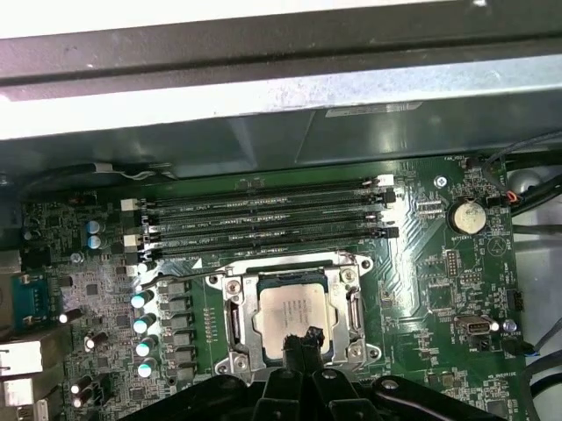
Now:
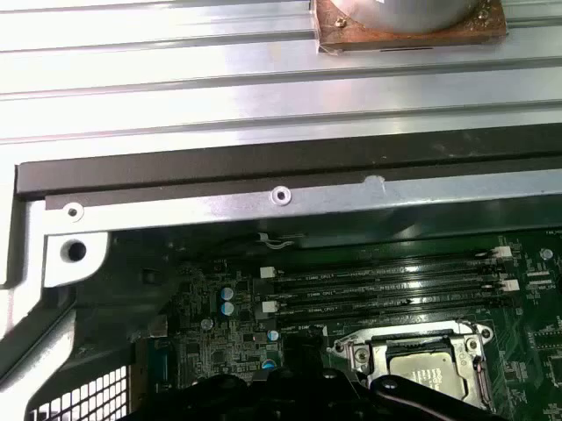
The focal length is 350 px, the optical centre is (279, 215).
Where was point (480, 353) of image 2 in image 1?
[356, 284]
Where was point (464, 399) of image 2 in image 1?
[334, 327]
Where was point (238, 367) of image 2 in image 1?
[112, 299]
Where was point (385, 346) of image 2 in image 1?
[256, 278]
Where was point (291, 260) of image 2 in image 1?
[163, 190]
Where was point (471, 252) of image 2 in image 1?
[359, 180]
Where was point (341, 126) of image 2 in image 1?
hidden
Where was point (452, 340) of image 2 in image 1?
[327, 271]
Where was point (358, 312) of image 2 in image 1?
[234, 244]
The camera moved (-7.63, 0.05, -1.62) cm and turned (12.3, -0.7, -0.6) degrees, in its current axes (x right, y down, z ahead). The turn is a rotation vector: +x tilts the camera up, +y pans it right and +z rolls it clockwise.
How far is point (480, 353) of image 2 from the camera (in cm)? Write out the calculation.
Match in image 1: (356, 284)
Lens distortion: small
With the camera's turn undone = (356, 284) rotated by (-12.3, 0.7, 0.6) degrees = (365, 368)
Parallax in x = 365 - 480 = -115 px
Pixels from centre = 365 - 279 = 86 px
Depth = (focal length × move right - pixels from centre × move ahead) / parallax = (350 × (-7.63) - 86 × (-1.62)) / (-115) = (-2670.5 - (-139.32)) / (-115) = -2531.18 / (-115) = 22.0 cm
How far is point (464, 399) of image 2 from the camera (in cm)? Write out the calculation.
Match in image 1: (334, 327)
Lens distortion: small
With the camera's turn undone = (334, 327) rotated by (-12.3, 0.7, 0.6) degrees = (342, 418)
Parallax in x = 342 - 464 = -122 px
Pixels from centre = 342 - 279 = 63 px
Depth = (focal length × move right - pixels from centre × move ahead) / parallax = (350 × (-7.63) - 63 × (-1.62)) / (-122) = (-2670.5 - (-102.06)) / (-122) = -2568.44 / (-122) = 21.1 cm
